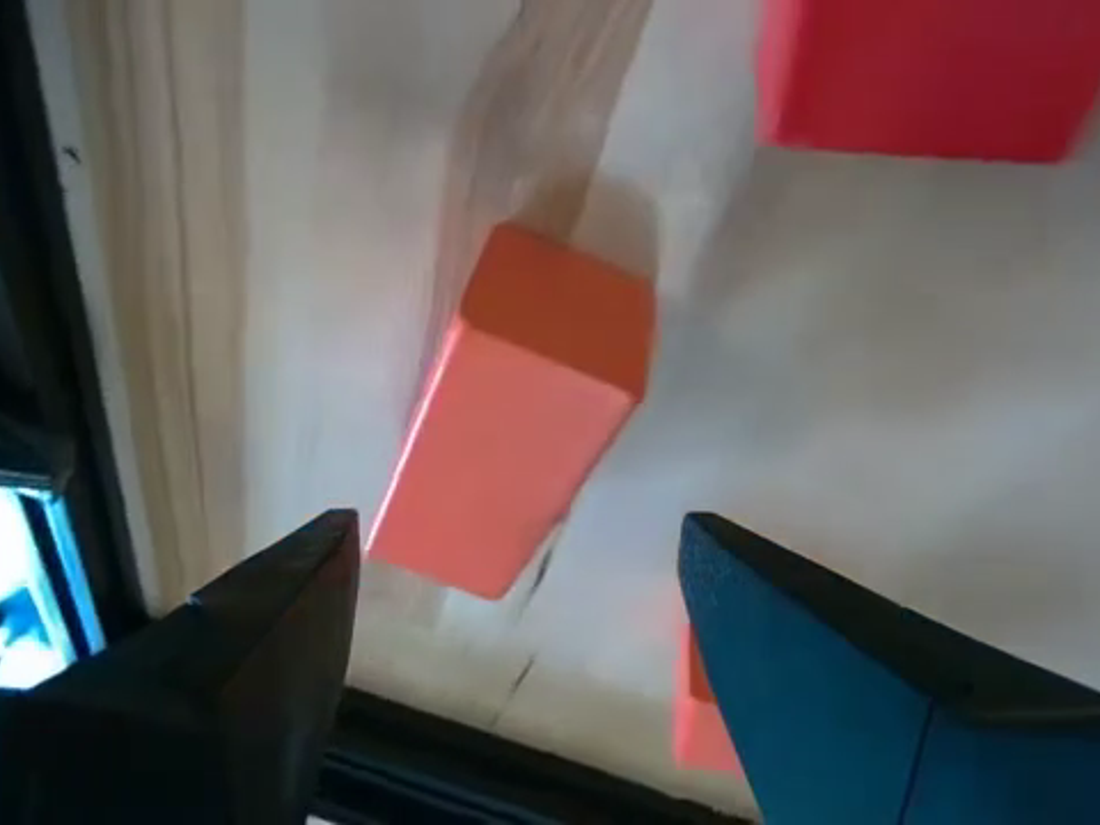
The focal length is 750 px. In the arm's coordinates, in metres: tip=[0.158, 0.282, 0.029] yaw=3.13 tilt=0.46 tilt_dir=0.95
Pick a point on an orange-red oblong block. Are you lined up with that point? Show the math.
Orange-red oblong block: at (516, 413)
Going straight down, the gripper lands at: (548, 497)
Offset right in the image ≈ -0.006 m
Offset up in the image ≈ 0.017 m
Image right, in the arm's axes = (cos(yaw), sin(yaw)) = (cos(3.13), sin(3.13)) = (-1.000, 0.012)
Image up, in the arm's axes = (-sin(yaw), cos(yaw)) = (-0.012, -1.000)
Move = offset right * image right + offset up * image up = -0.006 * (-1.000, 0.012) + 0.017 * (-0.012, -1.000) = (0.006, -0.017) m
Goal = tip + move = (0.158, 0.282) + (0.006, -0.017) = (0.164, 0.265) m
Distance to move = sqrt(0.006^2 + (-0.017)^2) = 0.018 m
Lined up (within 0.02 m)? 0.018 < 0.02, so yes
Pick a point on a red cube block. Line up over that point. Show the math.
Red cube block: at (940, 67)
Going straight down, the gripper lands at: (548, 497)
Offset right in the image ≈ 0.032 m
Offset up in the image ≈ 0.066 m
Image right, in the arm's axes = (cos(yaw), sin(yaw)) = (cos(3.13), sin(3.13)) = (-1.000, 0.012)
Image up, in the arm's axes = (-sin(yaw), cos(yaw)) = (-0.012, -1.000)
Move = offset right * image right + offset up * image up = 0.032 * (-1.000, 0.012) + 0.066 * (-0.012, -1.000) = (-0.033, -0.066) m
Goal = tip + move = (0.158, 0.282) + (-0.033, -0.066) = (0.125, 0.216) m
Distance to move = sqrt((-0.033)^2 + (-0.066)^2) = 0.074 m
Lined up before moving (within 0.02 m)? 0.074 >= 0.02, so no
